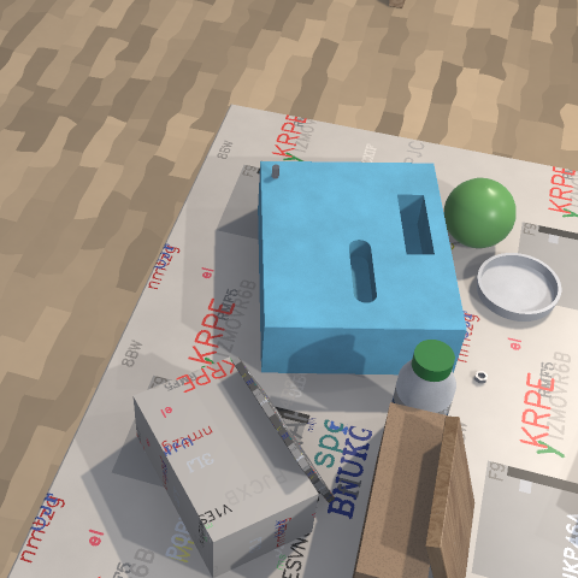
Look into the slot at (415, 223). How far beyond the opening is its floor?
3.8 cm
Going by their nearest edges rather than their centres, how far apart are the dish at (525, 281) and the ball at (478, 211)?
0.9 cm
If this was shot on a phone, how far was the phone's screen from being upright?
48°
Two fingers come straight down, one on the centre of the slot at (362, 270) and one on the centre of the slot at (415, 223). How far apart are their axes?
7.8 cm
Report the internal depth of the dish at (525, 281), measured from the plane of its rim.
0.9 cm
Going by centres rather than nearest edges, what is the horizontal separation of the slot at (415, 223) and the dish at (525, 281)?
10.3 cm
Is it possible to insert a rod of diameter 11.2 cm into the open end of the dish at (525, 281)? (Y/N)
N
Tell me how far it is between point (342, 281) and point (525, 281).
19.8 cm
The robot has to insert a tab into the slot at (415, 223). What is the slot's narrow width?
2.5 cm
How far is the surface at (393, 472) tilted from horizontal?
0°
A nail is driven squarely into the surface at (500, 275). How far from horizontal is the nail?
90°
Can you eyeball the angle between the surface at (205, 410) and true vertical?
90°
